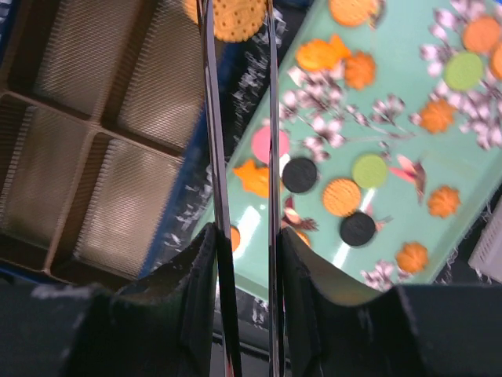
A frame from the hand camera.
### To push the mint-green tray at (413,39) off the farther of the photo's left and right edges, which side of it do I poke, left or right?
Right.

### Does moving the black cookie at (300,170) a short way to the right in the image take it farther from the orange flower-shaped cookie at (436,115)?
No.

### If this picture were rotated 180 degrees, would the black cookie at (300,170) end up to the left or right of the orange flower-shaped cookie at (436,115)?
Right.

